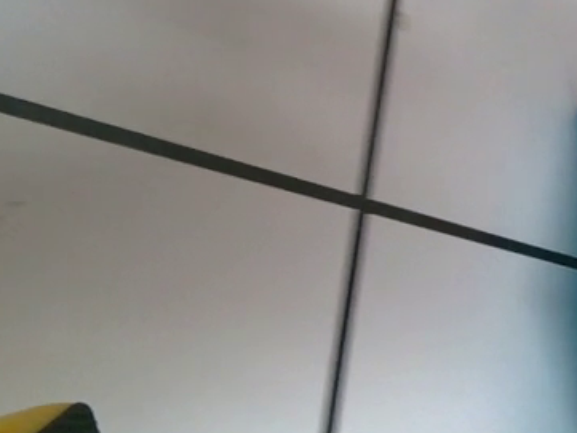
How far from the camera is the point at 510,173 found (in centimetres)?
19.3

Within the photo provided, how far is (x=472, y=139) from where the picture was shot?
0.614ft

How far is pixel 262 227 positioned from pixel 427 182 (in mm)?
53

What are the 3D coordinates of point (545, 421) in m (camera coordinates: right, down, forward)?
(0.080, 0.064, 0.190)

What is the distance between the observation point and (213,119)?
153 mm

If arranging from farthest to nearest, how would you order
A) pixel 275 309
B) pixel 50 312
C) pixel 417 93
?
1. pixel 417 93
2. pixel 275 309
3. pixel 50 312

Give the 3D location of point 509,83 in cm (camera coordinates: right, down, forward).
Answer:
(7.1, -4.3, 19.6)

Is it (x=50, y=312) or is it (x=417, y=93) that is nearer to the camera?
(x=50, y=312)

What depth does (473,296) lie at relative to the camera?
182 mm

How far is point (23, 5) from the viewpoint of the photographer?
0.451 feet

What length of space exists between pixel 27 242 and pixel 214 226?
39 millimetres

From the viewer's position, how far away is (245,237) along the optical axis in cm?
15.3

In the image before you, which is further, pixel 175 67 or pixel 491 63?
pixel 491 63

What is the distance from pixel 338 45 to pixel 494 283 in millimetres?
84

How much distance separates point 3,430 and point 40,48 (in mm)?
82

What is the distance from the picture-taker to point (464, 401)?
177mm

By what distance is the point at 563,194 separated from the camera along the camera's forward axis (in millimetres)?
202

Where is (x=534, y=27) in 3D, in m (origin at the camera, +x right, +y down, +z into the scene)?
(0.083, -0.064, 0.204)

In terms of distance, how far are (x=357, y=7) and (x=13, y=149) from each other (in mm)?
95

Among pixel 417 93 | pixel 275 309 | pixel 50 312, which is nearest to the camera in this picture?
pixel 50 312

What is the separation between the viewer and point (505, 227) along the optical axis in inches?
7.46

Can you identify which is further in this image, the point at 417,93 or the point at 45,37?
the point at 417,93

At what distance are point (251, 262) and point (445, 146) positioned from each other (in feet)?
0.227
